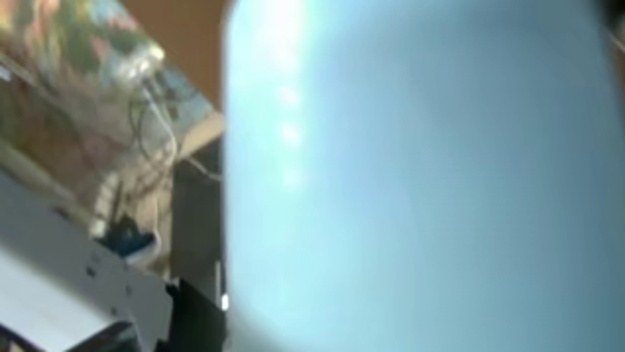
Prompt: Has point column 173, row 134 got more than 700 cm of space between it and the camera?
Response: no

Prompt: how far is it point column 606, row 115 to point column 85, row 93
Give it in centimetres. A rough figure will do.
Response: Best guess: 265 cm.

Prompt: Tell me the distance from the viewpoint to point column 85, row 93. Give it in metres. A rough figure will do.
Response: 2.56 m, roughly.

